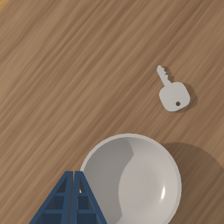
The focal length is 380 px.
**Could you work out the distance between the key at (173,93) and pixel (143,60)?**
~42 millimeters

**What's the z-distance of pixel (111,78) from the camera?**
Pixel (111,78) sits about 345 millimeters away.

**Which one's nearer, the bowl at (133,182) or pixel (10,14)?**
The closer one is the bowl at (133,182).

**Work out how far pixel (143,60) is from the camera's viewpoint.**
Depth: 343 millimeters.

**Report the depth value at the key at (173,93).**
Approximately 328 millimeters.

**I'm checking: pixel (157,20) further than 200 millimeters from the camera? Return a boolean.**
True

**How far does the camera sit from pixel (39,133)?**
About 349 millimeters.

